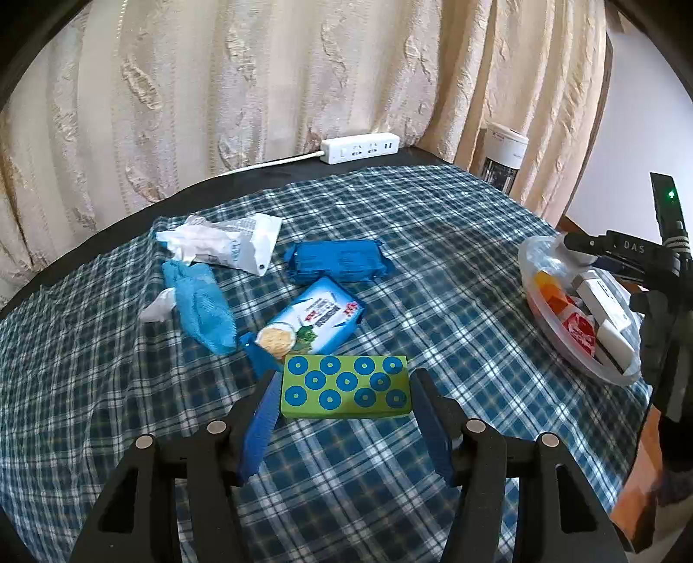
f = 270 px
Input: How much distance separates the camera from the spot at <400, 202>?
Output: Roughly 35.5cm
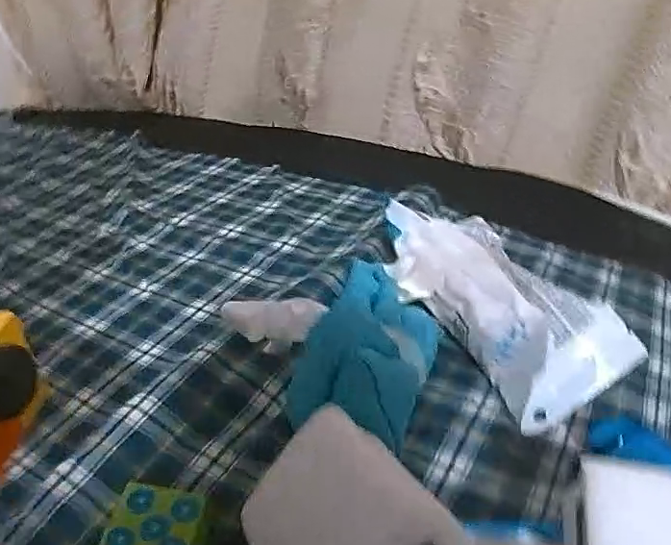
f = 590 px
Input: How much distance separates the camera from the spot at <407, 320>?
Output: Roughly 22.6cm
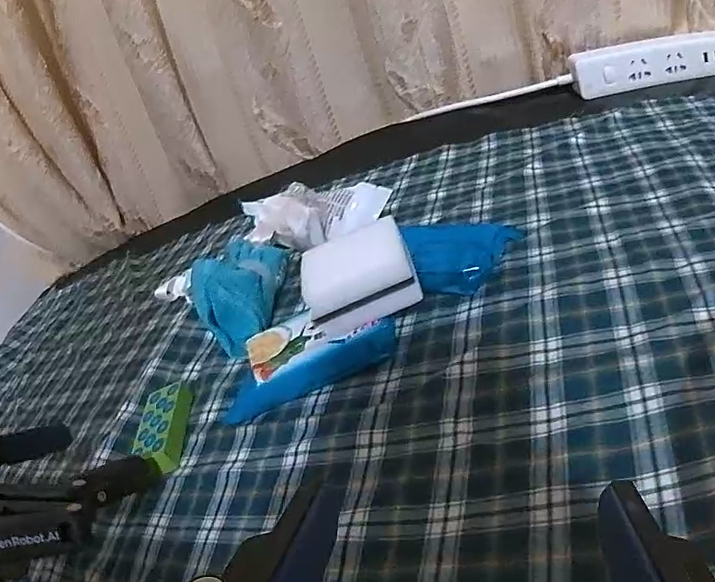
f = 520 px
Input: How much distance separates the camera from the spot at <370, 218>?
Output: Roughly 34.9cm
